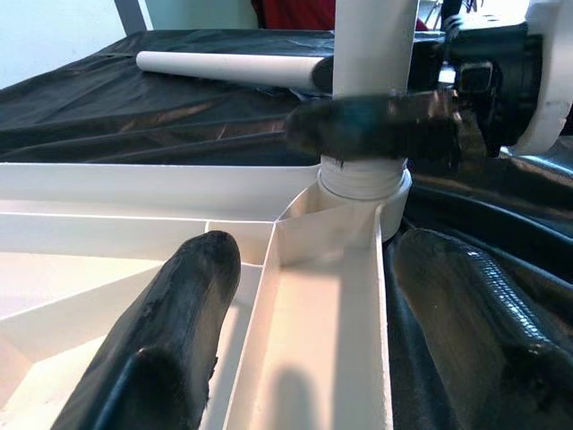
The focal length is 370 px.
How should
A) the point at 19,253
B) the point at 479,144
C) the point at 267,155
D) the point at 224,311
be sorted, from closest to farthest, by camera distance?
the point at 224,311 → the point at 479,144 → the point at 19,253 → the point at 267,155

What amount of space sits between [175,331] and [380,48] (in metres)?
0.14

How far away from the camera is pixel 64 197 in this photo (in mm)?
245

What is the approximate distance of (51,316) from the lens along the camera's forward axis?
15.7cm

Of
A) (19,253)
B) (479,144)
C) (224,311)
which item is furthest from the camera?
(19,253)

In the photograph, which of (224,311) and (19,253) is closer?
(224,311)

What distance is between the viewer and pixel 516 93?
143 millimetres

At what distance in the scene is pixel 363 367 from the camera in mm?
150

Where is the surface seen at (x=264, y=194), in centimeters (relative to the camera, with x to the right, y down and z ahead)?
(-1.6, -1.0, 21.8)

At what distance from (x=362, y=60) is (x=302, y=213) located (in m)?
0.08

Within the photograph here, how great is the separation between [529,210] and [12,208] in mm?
338

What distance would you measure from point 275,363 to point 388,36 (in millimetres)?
144

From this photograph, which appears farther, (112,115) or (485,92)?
(112,115)

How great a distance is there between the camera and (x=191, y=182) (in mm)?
222

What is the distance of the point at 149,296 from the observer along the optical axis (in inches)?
2.69

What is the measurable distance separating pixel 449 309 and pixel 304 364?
0.307 feet

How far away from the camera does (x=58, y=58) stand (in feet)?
1.90

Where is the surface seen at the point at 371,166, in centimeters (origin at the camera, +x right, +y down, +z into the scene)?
(3.8, -2.2, 17.6)

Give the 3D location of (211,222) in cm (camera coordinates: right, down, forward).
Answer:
(-4.0, 0.5, 18.3)

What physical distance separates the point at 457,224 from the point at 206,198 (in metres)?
0.15

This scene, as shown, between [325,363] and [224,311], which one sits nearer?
[224,311]

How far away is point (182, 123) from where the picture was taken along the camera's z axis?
347 millimetres

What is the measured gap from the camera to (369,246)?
199mm
